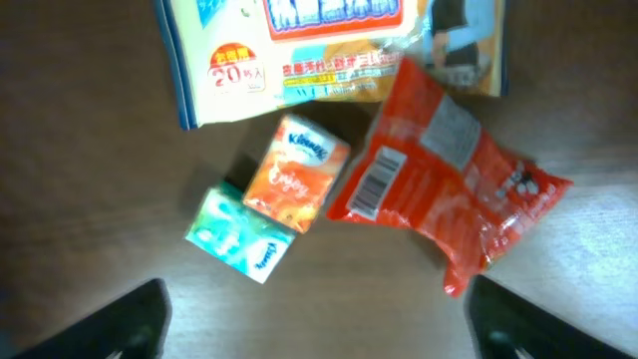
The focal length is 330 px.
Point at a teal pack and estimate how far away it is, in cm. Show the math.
Location: (231, 232)
Edge pixels: (200, 207), (281, 257)
Size in pixels = sqrt((281 - 200)^2 + (257 - 207)^2) = 95 px
True size ≈ 7.4 cm
Distance from the camera = focal length * true size / size in pixels = 330 * 7.4 / 95 = 25.7 cm
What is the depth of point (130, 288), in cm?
31.8
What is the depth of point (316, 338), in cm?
30.1
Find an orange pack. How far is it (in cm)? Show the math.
Location: (306, 155)
Edge pixels: (274, 219), (319, 128)
Size in pixels = sqrt((319 - 274)^2 + (219 - 128)^2) = 102 px
True size ≈ 7.6 cm
Distance from the camera = focal length * true size / size in pixels = 330 * 7.6 / 102 = 24.6 cm
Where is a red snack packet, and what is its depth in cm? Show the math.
Location: (437, 183)
Edge pixels: (368, 138), (511, 246)
Size in pixels = sqrt((511 - 368)^2 + (246 - 138)^2) = 179 px
True size ≈ 11.9 cm
Distance from the camera = focal length * true size / size in pixels = 330 * 11.9 / 179 = 21.9 cm
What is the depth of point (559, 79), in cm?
21.7
